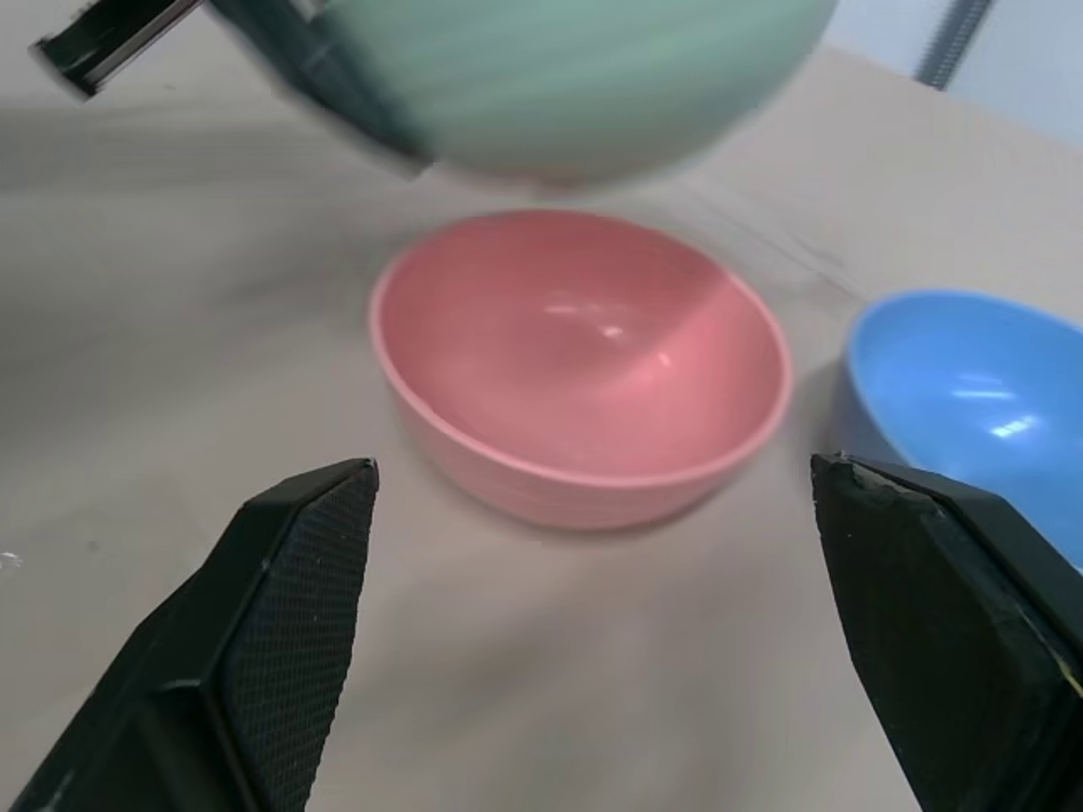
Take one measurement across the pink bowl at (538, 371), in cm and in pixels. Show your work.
True span ≈ 12.6 cm
Edge pixels: (383, 371), (791, 371)
Span in the image = 791 - 383 = 408 px
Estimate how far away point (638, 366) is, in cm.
26.6
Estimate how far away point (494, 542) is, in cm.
20.7
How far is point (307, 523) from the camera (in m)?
0.07
